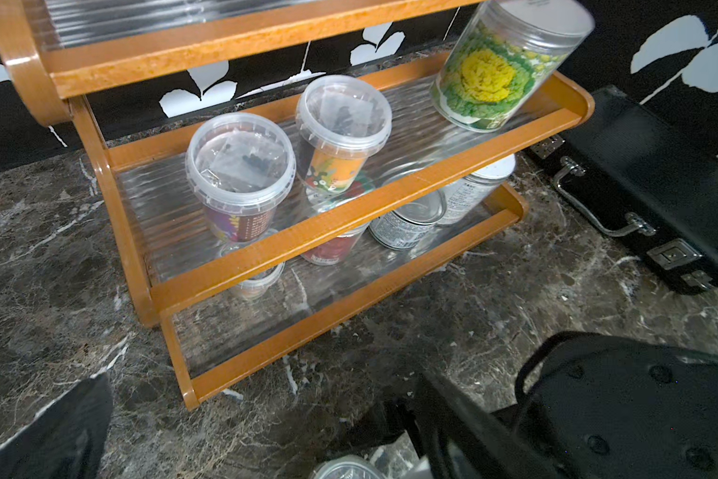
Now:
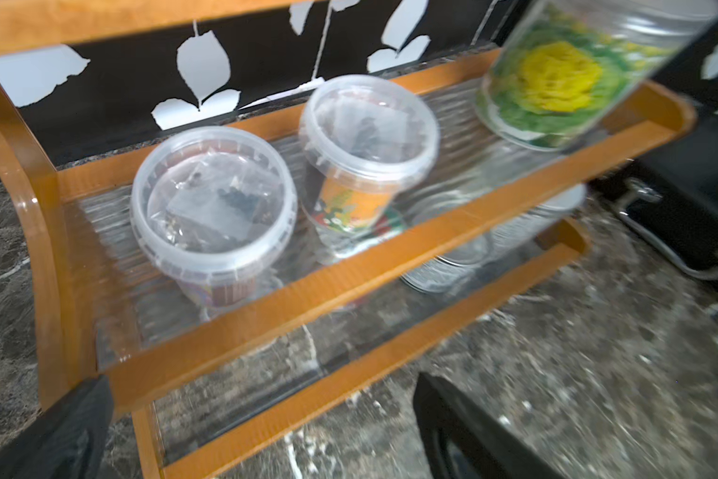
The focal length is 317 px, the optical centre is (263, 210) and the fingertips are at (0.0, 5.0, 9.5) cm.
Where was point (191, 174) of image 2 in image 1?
[223, 145]
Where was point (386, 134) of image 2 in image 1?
[357, 118]
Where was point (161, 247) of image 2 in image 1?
[210, 190]
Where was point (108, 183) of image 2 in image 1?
[148, 157]
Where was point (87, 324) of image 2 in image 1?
[145, 255]
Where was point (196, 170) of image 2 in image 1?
[226, 142]
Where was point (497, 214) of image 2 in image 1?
[442, 179]
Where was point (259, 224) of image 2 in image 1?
[271, 177]
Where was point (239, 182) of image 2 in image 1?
[256, 151]
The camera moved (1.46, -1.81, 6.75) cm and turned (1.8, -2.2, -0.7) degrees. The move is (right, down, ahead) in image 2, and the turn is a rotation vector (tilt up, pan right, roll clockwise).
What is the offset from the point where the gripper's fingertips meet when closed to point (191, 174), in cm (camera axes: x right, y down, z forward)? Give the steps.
In image 1: (223, 145)
Lens distortion: small
Without the rotation = (223, 145) rotated by (-1.8, 2.2, 0.7) degrees = (236, 155)
Disparity in x = 236 - 191 = 45 px
Pixels from centre = 236 - 263 = -27 px
Depth = (focal length * move right - pixels from centre * move ahead) / disparity = (317 * 1.46 - (-27) * 6.75) / 45 = (462.82 - (-182.25)) / 45 = 645.07 / 45 = 14.3 cm
Right of the camera = (x - centre x) * depth / focal length = (191 - 263) * 14.3 / 317 = -3.2 cm
Down from the camera = (y - centre y) * depth / focal length = (174 - 210) * 14.3 / 317 = -1.6 cm
From the fingertips = (right, down, depth) - fingertips = (-3.2, -1.6, 14.3) - (0.0, 5.0, 9.5) = (-3.2, -6.6, 4.8) cm
Would the fingertips close on that exact spot? no
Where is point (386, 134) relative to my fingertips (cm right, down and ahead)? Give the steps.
In image 1: (357, 118)
Lens distortion: small, but non-square pixels can throw off triangulation
Estimated depth ≈ 16.3 cm
Right of the camera ≈ 6.4 cm
Down from the camera ≈ -3.7 cm
From the fingertips = (right, down, depth) - fingertips = (6.4, -3.7, 16.3) - (0.0, 5.0, 9.5) = (6.4, -8.7, 6.8) cm
Would the fingertips close on that exact spot? no
